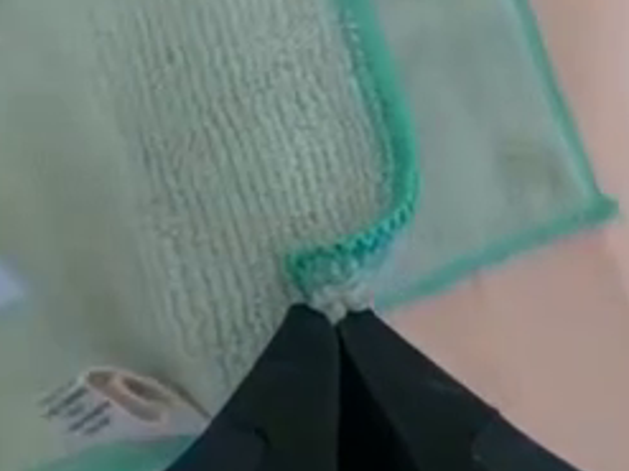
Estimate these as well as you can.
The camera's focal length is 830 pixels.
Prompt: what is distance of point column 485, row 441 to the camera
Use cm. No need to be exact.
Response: Depth: 7 centimetres.

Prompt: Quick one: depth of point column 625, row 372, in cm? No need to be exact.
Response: It's roughly 26 centimetres from the lens.

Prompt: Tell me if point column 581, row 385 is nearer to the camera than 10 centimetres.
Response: No

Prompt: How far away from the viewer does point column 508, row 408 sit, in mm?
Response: Close to 243 millimetres.

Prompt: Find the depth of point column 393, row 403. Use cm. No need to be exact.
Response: That's 8 centimetres.

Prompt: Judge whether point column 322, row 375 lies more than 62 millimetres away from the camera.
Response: Yes

